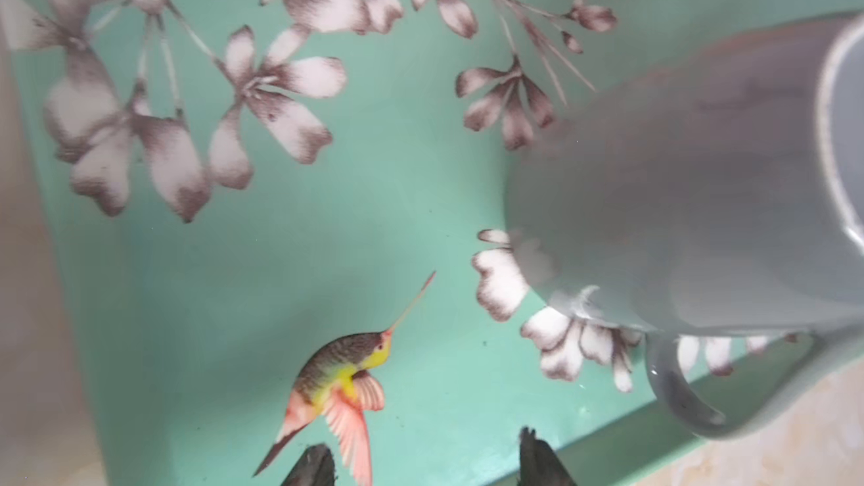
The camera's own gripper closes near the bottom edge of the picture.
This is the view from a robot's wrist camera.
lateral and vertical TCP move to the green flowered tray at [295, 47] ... 4.8 centimetres to the left / 6.9 centimetres up
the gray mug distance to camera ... 9.0 centimetres
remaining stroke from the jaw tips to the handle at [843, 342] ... 1.7 centimetres
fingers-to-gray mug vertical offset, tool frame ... 5.2 centimetres up
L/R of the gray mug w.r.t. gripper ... Right
